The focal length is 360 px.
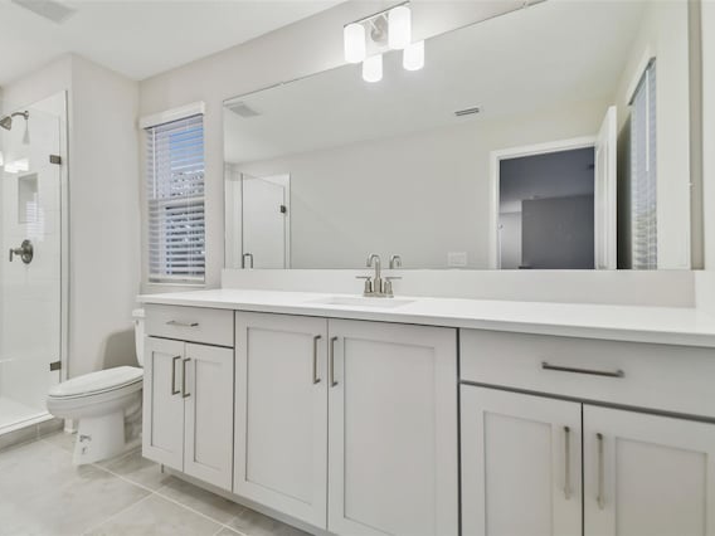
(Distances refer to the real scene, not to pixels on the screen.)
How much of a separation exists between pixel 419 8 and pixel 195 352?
1.92 metres

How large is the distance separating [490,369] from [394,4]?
1.78 metres

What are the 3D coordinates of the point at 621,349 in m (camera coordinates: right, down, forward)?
(0.66, 0.20, 0.87)

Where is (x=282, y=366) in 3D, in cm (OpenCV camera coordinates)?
(-28, 38, 140)

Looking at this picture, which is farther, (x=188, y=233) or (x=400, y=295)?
(x=188, y=233)

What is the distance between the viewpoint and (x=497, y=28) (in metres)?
1.52

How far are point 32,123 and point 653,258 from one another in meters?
3.70

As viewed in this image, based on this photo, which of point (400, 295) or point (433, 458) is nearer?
point (433, 458)

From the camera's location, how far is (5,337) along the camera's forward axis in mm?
2731

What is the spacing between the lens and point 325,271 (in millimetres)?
1962

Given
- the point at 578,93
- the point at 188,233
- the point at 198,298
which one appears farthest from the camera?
the point at 188,233

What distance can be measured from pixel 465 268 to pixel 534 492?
0.88 meters

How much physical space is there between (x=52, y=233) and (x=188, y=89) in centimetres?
133

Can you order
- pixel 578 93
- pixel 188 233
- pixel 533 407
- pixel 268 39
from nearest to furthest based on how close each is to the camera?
pixel 533 407
pixel 578 93
pixel 268 39
pixel 188 233

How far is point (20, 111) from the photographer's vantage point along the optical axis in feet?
8.44

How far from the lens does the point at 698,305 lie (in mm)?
1186

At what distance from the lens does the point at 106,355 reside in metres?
2.60

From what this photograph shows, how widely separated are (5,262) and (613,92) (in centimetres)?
377

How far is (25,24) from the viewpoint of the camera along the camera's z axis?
7.16 feet

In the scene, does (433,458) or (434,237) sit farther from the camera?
(434,237)

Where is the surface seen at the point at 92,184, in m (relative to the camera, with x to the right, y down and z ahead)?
(-1.81, -0.57, 2.56)

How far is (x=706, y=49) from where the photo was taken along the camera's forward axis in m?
1.14

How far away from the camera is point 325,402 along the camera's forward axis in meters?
1.29
